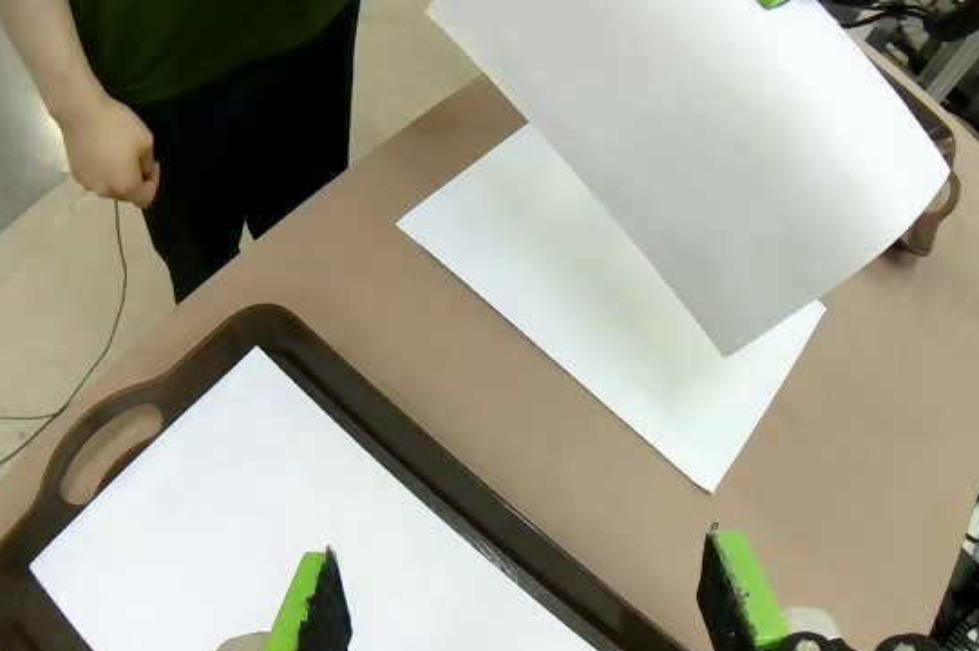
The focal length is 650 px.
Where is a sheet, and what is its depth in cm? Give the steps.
Position in the image: (514, 226)
Opposite edges: (436, 193), (769, 400)
Size in the image = √((769 − 436)² + (400 − 193)²) = 392 px
True size ≈ 30.0 cm
Distance from the camera = focal length × true size ÷ size in the image = 650 × 30.0 ÷ 392 = 49.7 cm
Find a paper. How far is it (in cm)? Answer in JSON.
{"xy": [735, 132], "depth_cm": 31.4}
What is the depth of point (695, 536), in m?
0.414
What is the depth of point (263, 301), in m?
0.426
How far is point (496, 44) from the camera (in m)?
0.363
